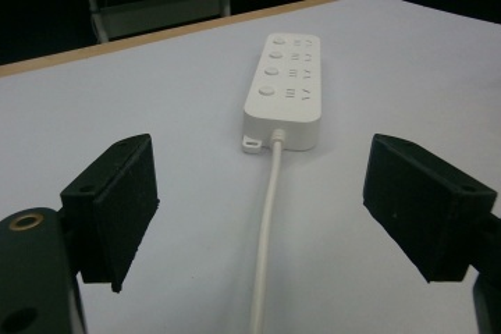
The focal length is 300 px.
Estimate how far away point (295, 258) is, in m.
0.194
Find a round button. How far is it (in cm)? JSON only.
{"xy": [266, 91], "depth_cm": 28.5}
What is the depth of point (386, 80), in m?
0.366
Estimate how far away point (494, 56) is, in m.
0.408
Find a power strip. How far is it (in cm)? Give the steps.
Location: (283, 102)
Edge pixels: (249, 93), (320, 93)
Span in pixels = 320 − 249 = 71 px
Actual span ≈ 6.7 cm
Distance = focal length × actual span / span in pixels = 300 × 6.7 / 71 = 28.3 cm
